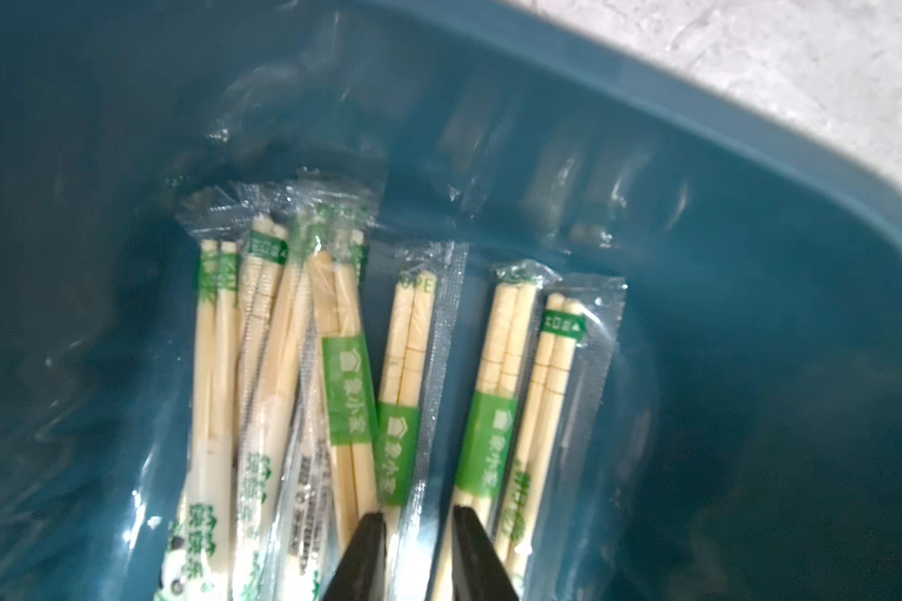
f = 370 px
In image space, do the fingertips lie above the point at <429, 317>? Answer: no
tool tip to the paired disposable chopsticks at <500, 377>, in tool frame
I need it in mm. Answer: right: 22 / up: 29 / forward: 20
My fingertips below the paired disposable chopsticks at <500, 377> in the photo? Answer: yes
